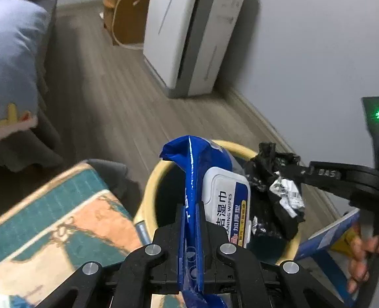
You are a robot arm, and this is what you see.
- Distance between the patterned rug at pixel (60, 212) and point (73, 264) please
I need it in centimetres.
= 8.1
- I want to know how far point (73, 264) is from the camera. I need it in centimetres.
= 21.2
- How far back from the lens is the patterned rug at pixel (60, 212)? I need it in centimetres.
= 24.9
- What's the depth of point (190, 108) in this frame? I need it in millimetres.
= 835
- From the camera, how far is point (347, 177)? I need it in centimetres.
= 12.3
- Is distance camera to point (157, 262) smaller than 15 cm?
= yes
